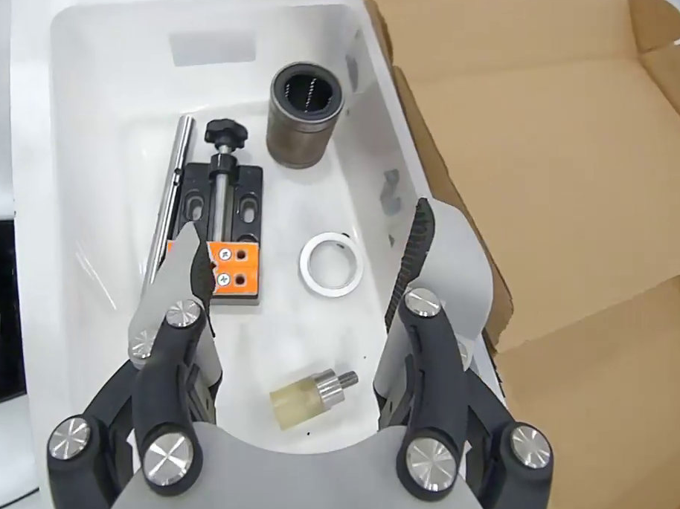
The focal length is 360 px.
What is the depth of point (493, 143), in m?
0.272
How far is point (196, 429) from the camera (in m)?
0.065
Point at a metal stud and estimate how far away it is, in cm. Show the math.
Location: (307, 398)
Edge pixels: (274, 413), (356, 374)
Size in pixels = √((356 − 274)² + (413 − 374)²) = 91 px
Actual size ≈ 6.0 cm
Distance from the camera = focal length × actual size / size in pixels = 360 × 6.0 / 91 = 23.7 cm
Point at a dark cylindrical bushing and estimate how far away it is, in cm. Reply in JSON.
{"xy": [302, 115], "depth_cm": 23.9}
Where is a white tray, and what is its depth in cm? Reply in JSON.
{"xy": [81, 81], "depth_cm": 23.5}
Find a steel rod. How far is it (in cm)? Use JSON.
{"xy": [169, 192], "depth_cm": 27.9}
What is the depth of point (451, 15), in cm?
29.1
